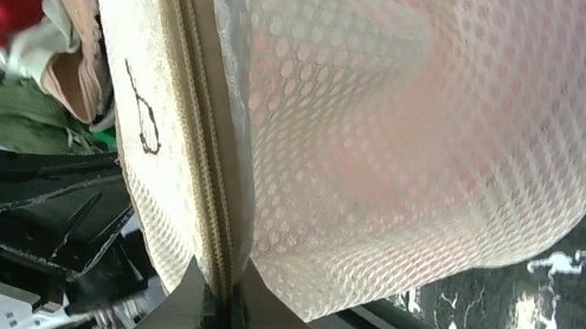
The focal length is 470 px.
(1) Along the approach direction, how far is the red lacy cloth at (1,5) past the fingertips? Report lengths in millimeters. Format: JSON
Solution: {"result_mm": 303}
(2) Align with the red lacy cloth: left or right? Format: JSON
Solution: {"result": "left"}
